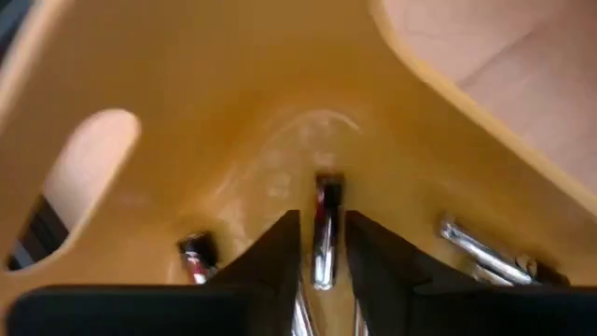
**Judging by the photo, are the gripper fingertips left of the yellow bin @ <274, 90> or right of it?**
Right.

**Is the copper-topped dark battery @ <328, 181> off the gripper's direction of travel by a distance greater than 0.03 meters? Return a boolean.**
False

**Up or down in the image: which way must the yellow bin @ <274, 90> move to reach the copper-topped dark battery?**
Down.

